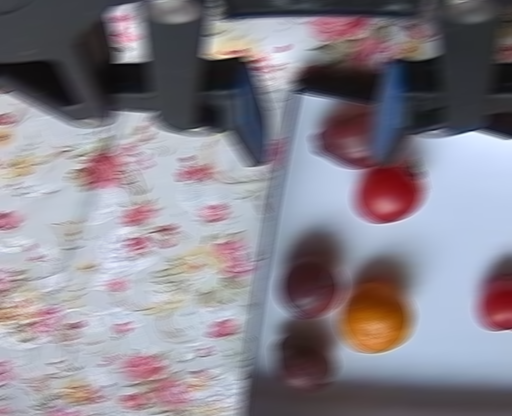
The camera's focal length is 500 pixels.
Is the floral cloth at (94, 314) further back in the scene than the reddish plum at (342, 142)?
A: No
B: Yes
B: Yes
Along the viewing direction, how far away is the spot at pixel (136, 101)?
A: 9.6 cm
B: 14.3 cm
A: 9.6 cm
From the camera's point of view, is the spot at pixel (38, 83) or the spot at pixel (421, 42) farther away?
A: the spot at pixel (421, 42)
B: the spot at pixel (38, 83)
A: the spot at pixel (421, 42)
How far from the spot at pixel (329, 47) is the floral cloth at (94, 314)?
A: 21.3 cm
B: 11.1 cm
A: 21.3 cm
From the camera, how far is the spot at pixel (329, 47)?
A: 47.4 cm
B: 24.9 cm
B: 24.9 cm
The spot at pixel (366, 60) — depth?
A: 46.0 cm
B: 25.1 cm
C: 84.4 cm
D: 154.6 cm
B: 25.1 cm
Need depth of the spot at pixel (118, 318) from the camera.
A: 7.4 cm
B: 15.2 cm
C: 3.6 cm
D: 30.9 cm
D: 30.9 cm
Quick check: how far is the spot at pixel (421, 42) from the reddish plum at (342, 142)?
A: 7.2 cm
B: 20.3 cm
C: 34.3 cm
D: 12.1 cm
A: 7.2 cm
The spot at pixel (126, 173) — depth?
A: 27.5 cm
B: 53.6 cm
A: 27.5 cm
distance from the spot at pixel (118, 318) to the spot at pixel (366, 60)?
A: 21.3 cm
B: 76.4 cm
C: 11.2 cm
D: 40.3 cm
A: 21.3 cm
